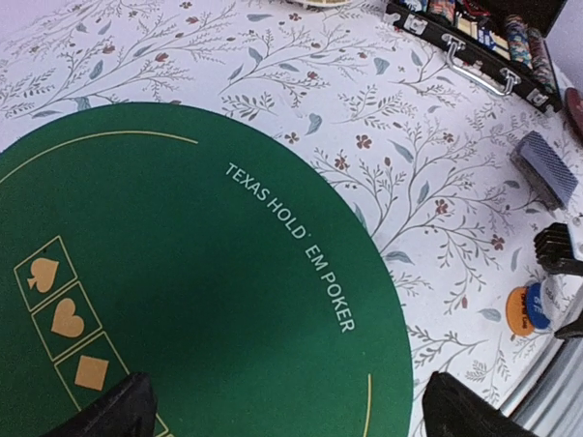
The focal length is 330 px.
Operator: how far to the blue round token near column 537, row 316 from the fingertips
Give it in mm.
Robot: About 294mm.
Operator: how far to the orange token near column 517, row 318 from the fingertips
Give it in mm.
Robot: About 276mm.
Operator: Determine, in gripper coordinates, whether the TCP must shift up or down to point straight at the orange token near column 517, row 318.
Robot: Down.
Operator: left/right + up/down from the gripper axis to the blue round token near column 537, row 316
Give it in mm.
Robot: Right by 244mm, down by 101mm.
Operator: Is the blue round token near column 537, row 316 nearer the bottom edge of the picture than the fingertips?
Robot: No.
